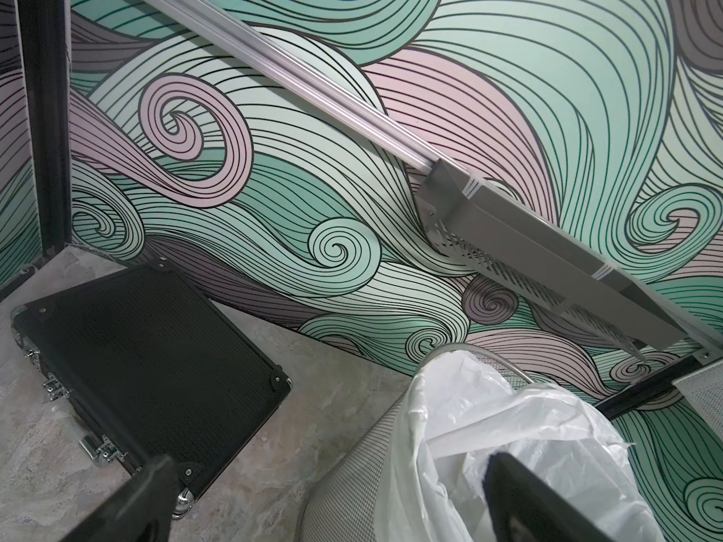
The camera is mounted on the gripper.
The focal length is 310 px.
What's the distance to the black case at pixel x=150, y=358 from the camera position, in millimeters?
about 404 millimeters

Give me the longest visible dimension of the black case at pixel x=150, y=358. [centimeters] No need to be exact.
about 30 centimeters

